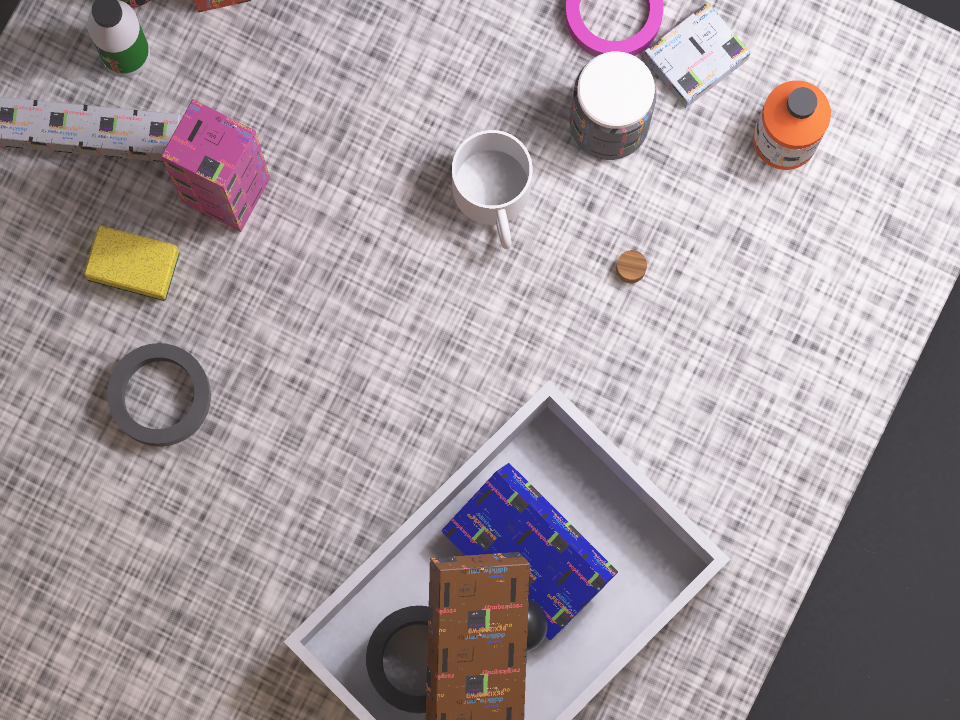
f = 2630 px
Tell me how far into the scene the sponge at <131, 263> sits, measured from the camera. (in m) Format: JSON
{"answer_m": 2.76}
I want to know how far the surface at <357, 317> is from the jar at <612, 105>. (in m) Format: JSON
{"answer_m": 0.36}
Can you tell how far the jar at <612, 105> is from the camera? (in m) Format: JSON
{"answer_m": 2.69}
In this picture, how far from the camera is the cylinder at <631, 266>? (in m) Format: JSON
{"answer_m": 2.78}
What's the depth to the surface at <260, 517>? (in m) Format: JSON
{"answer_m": 2.75}
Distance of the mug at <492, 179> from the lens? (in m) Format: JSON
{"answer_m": 2.81}
